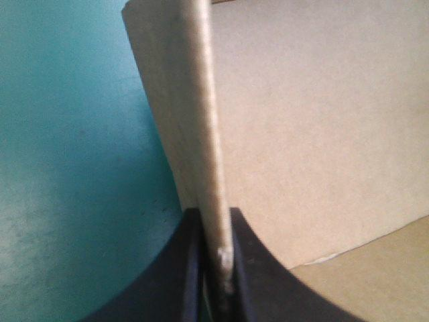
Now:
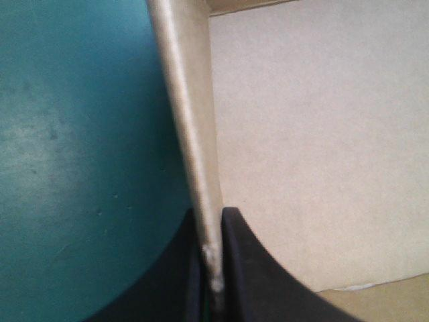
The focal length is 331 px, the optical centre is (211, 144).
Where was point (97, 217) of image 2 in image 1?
[137, 219]
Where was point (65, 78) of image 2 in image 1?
[126, 124]
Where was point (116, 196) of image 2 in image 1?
[151, 204]
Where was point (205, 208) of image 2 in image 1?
moved
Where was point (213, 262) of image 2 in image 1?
moved
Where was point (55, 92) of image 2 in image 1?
[119, 132]
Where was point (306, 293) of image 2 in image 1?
on the gripper
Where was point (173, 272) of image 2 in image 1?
on the gripper
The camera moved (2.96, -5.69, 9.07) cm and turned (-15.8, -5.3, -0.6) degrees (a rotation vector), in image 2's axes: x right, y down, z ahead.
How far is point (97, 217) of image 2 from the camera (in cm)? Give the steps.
Same point in image 1: (137, 219)
Lens distortion: small
Without the rotation = (137, 219) rotated by (15.8, 5.3, 0.6) degrees = (170, 125)
Parallax in y = 125 − 217 = -92 px
Pixels from centre = 125 − 144 = -19 px
Depth = (focal length × move down − pixels from centre × move ahead) / parallax = (331 × (-5.69) − (-19) × 9.07) / (-92) = (-1883.39 − (-172.33)) / (-92) = -1711.06 / (-92) = 18.6 cm
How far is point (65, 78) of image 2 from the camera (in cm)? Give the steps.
Same point in image 1: (126, 124)
Lens distortion: small
Without the rotation = (126, 124) rotated by (15.8, 5.3, 0.6) degrees = (155, 29)
Parallax in x = 155 − 65 = 90 px
Pixels from centre = 155 − 211 = -56 px
Depth = (focal length × move right − pixels from centre × move ahead) / parallax = (331 × 2.96 − (-56) × 9.07) / 90 = (979.76 − (-507.92)) / 90 = 1487.68 / 90 = 16.5 cm
